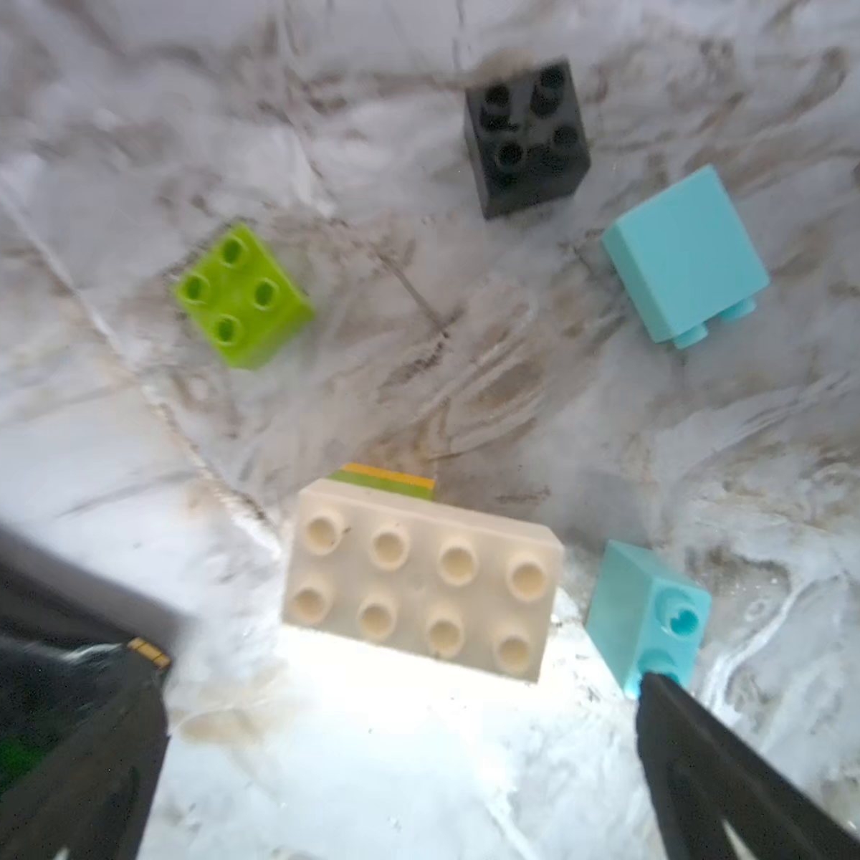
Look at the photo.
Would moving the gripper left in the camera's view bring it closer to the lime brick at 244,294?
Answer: yes
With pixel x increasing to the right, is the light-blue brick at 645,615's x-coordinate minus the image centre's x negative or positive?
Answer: positive
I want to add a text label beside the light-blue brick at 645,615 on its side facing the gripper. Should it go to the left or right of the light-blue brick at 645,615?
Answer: left
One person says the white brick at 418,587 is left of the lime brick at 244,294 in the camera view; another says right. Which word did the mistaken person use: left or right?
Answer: left
